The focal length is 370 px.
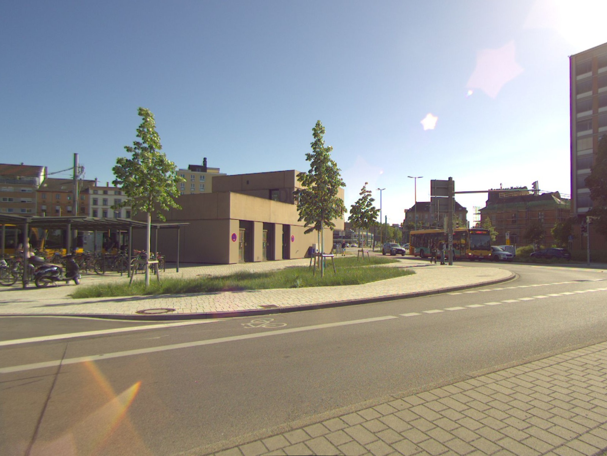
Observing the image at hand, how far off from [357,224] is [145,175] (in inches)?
694

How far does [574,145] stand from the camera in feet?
239

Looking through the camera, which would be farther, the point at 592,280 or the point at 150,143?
the point at 592,280

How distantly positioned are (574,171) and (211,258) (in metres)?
77.8

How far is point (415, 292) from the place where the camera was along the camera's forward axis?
10.6m

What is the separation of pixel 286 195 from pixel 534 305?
26065mm

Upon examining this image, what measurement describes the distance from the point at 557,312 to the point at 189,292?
9.12 metres

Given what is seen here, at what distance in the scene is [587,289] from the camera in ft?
35.5

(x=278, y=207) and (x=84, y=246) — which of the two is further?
(x=278, y=207)

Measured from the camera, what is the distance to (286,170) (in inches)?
1299

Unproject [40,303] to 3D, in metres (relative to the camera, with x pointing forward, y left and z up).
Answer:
(9.08, 6.29, -1.73)

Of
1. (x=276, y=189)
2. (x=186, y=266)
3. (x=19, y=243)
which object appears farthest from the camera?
(x=276, y=189)

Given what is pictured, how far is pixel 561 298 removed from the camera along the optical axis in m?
9.34

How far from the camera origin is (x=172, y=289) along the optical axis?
11.7 metres

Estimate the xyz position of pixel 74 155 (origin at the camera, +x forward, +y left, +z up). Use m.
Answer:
(25.05, 15.12, 4.60)

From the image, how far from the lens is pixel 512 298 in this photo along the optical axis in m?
9.25

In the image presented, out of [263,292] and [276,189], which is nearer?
[263,292]

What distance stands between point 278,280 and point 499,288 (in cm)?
710

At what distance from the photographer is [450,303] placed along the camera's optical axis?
878 centimetres

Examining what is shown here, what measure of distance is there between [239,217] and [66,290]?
14464mm

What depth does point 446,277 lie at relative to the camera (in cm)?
1443

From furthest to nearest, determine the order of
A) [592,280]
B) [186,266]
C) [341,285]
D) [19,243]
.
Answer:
[186,266], [19,243], [592,280], [341,285]

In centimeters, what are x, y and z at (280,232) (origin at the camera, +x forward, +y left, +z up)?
(3073, 189, -39)
